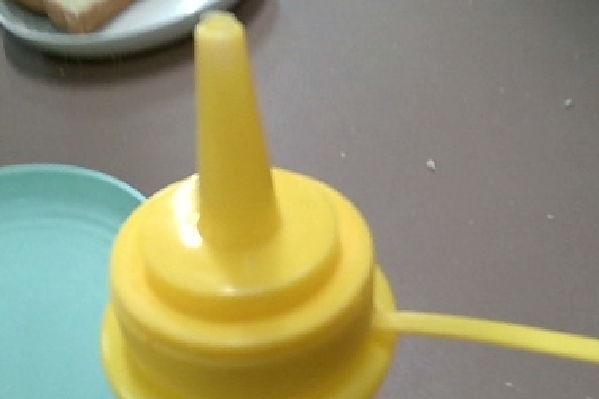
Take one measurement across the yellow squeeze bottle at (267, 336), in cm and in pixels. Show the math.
Real size ~ 3.5 cm
Opposite edges: (110, 282), (381, 376)
Size in the image = sqrt((381 - 110)**2 + (376 - 282)**2) = 287 px
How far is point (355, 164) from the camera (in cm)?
31.9
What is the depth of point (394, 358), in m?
0.244
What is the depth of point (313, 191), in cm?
7.6
